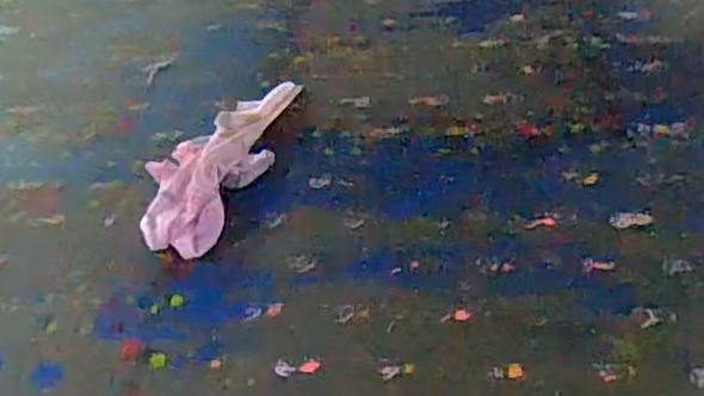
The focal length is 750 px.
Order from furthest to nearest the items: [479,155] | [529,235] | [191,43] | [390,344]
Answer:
1. [191,43]
2. [479,155]
3. [529,235]
4. [390,344]

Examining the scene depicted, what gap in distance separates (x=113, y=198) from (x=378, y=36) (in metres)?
0.352

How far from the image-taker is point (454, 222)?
25.88 inches

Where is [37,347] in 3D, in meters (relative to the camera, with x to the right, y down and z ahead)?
(-0.255, 0.121, 0.605)

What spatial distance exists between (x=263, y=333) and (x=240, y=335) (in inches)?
0.71

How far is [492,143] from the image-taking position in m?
0.714

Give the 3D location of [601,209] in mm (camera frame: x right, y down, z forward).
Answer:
(218, 10, 651)

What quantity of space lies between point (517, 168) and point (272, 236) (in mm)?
233

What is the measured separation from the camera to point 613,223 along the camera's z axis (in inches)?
25.27

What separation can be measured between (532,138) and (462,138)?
0.218 feet

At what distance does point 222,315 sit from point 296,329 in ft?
0.211

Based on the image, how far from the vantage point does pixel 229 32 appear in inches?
34.81

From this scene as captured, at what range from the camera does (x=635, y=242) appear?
2.060ft

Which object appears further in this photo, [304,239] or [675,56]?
[675,56]

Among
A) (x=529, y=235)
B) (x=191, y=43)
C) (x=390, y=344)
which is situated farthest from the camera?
(x=191, y=43)

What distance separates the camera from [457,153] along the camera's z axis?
712 mm

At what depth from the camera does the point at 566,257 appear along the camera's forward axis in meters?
0.626

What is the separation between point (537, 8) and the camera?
0.867 meters

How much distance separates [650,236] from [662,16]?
1.125ft

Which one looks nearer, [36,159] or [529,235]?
[529,235]

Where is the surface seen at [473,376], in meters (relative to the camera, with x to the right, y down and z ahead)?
(0.091, 0.133, 0.559)

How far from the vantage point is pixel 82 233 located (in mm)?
691

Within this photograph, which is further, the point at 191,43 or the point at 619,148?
the point at 191,43
